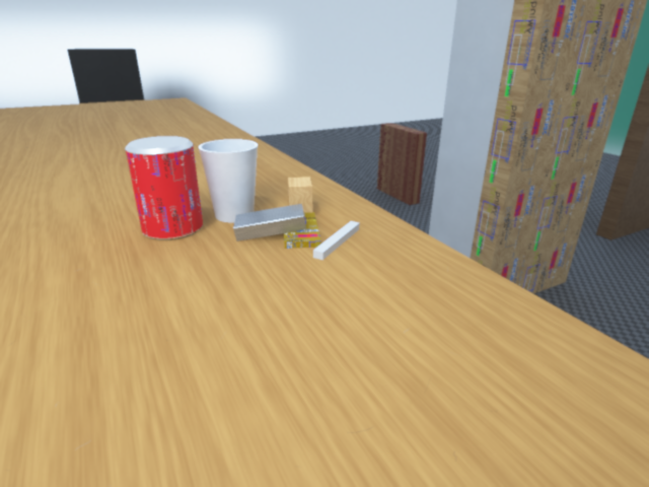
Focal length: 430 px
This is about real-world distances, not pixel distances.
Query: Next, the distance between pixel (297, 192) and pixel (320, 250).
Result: 0.12 metres
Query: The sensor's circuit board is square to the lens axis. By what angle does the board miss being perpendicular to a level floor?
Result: 26°
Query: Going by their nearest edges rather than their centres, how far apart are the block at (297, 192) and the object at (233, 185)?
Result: 0.04 metres
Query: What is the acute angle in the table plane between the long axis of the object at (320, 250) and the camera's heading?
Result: 29°
